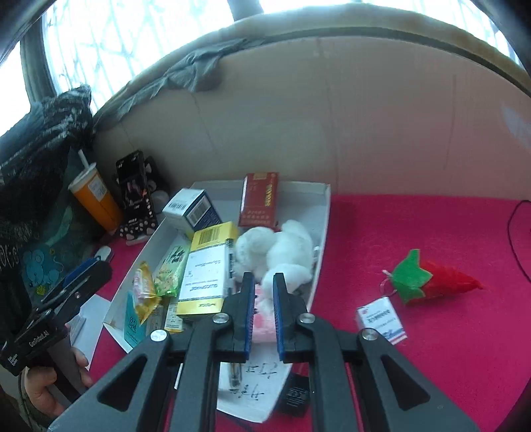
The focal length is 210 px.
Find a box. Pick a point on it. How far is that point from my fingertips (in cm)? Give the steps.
Where the fingertips would meet: at (264, 281), depth ~ 12.9 cm
Box: at (190, 210), depth ~ 25.1 cm
Ahead = object depth - fingertip depth = 25.1 - 12.9 = 12.2 cm
Right of the fingertips ~ -9.3 cm
Down from the fingertips ~ -5.5 cm
Straight-line distance = sqrt(ahead**2 + right**2 + down**2) = sqrt(12.2**2 + (-9.3)**2 + (-5.5)**2) = 16.3 cm
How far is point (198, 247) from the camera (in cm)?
23.6
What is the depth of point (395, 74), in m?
0.166
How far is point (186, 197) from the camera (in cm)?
26.4
